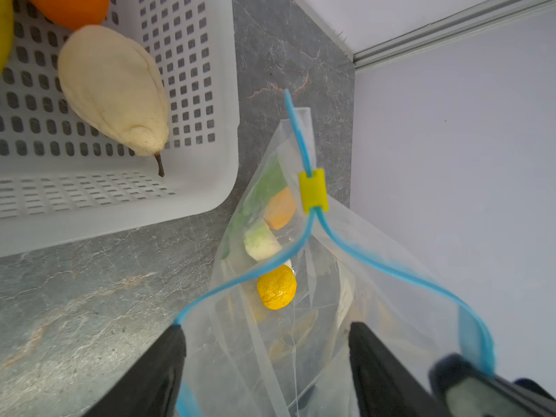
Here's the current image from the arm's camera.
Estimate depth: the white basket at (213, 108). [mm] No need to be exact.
187 mm, roughly.
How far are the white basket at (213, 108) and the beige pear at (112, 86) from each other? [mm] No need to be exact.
~70 mm
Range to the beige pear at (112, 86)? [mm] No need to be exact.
That's 149 mm.
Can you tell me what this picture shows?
A dark gripper is near an open clear bag with a blue rim and colourful items inside, next to a white perforated basket holding a beige pear-shaped item and other produce-like things.
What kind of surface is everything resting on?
A grey, marble-patterned surface
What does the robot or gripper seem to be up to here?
Apparently handling a clear drawstring bag of produce-like items
